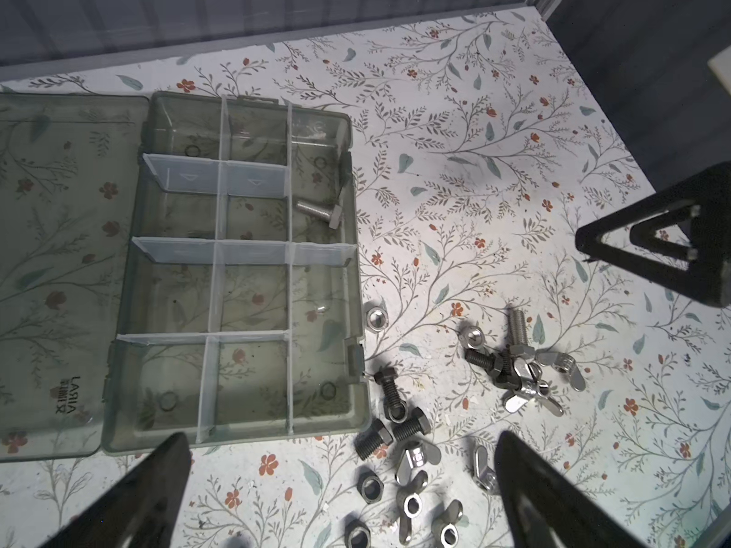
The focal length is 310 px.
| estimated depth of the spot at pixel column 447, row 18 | 0.501 m |
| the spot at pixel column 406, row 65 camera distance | 0.449 m |
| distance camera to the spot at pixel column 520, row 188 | 0.441 m |
